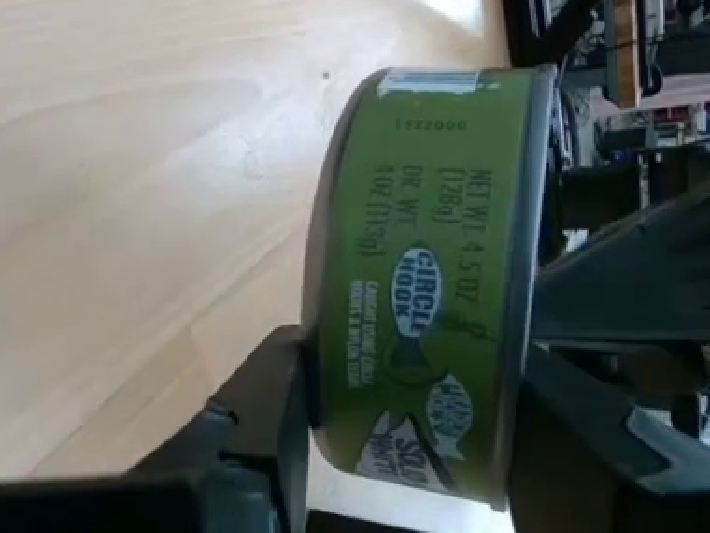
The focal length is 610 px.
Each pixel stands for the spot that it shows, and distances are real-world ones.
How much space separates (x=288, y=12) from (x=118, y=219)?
0.352 feet

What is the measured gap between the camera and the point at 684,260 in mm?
161

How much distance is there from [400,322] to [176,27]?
125 millimetres

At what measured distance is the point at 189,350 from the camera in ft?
0.576

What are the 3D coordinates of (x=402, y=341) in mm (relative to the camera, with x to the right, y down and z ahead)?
(6, 10, 84)

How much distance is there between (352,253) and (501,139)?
0.026 m

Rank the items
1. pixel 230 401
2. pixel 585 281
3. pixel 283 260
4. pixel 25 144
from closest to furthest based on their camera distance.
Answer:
pixel 230 401
pixel 25 144
pixel 585 281
pixel 283 260

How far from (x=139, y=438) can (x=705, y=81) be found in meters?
2.201

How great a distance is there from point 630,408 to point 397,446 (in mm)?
32

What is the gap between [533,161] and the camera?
0.276ft

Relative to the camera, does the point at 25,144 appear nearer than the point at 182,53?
Yes

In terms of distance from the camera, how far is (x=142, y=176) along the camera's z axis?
0.519ft

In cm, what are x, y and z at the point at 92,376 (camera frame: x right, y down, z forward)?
(-6.4, 2.7, 14.6)

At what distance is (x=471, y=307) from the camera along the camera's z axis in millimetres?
82

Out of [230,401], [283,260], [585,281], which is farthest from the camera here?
[283,260]

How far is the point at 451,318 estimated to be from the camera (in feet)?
0.271

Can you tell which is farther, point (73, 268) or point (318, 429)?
point (73, 268)

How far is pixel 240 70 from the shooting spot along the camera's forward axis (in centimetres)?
19.2

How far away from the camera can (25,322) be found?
130 millimetres

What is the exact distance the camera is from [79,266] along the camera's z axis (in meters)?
0.142

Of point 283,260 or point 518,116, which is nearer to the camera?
point 518,116

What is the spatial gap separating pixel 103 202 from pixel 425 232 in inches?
3.78

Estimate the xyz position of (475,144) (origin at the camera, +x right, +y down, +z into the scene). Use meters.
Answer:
(0.017, -0.017, 0.087)
